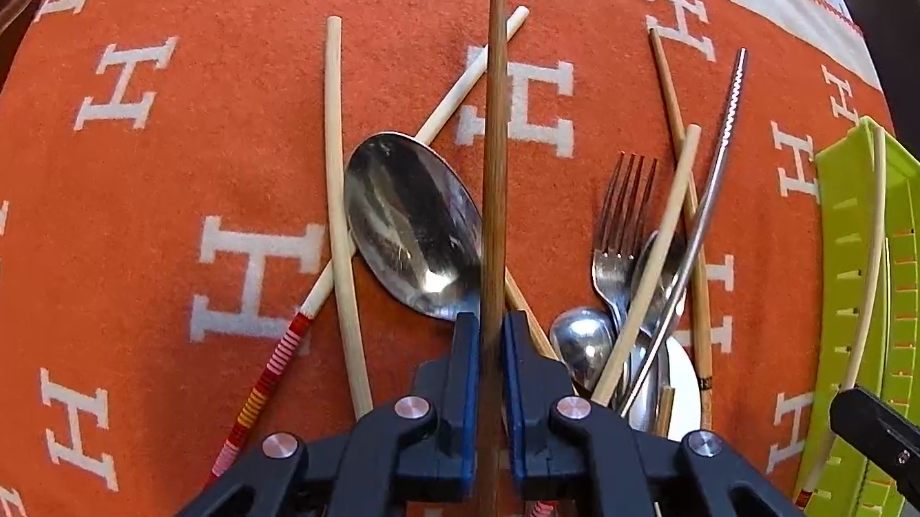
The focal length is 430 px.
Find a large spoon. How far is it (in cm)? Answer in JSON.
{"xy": [413, 217], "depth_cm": 13.1}
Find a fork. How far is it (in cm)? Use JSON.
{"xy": [620, 233], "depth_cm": 15.9}
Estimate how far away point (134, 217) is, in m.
0.121
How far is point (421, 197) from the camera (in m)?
0.132
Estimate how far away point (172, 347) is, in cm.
11.7
